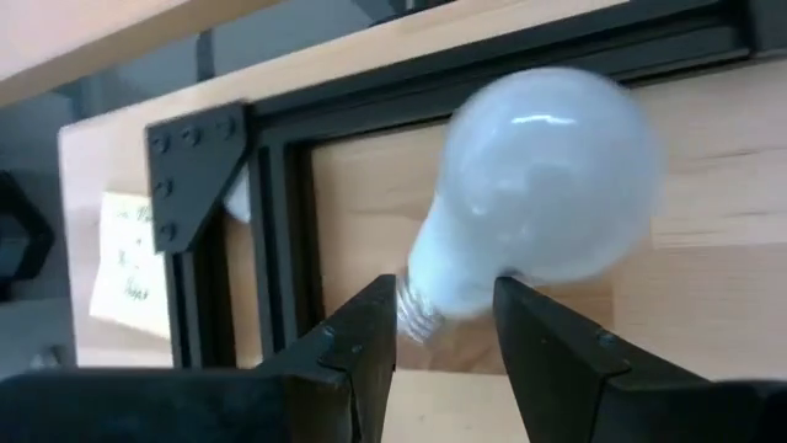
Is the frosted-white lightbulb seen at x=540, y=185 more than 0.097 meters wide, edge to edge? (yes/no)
No

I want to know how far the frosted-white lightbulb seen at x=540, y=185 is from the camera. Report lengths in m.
It's about 0.097 meters away.

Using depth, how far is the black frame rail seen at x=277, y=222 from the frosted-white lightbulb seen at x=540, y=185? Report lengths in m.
Close to 0.102 meters.

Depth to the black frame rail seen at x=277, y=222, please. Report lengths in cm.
I'd estimate 15.7 centimeters.

